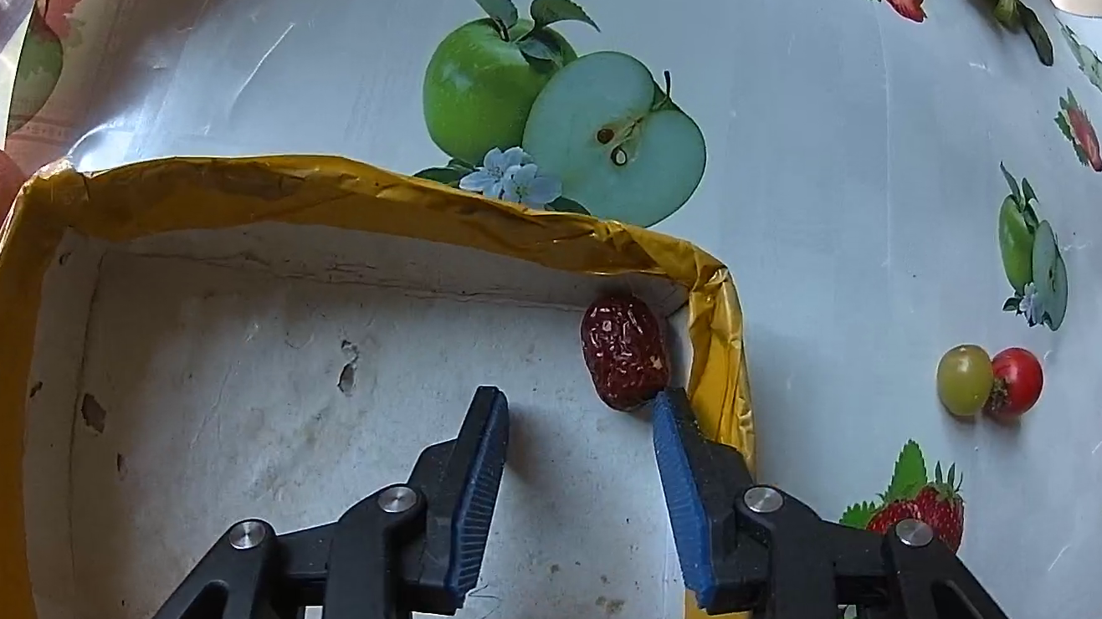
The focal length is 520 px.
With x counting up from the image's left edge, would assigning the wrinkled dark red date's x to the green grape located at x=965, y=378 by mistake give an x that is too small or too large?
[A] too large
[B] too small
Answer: [B] too small
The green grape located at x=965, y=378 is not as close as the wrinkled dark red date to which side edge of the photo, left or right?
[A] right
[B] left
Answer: [B] left
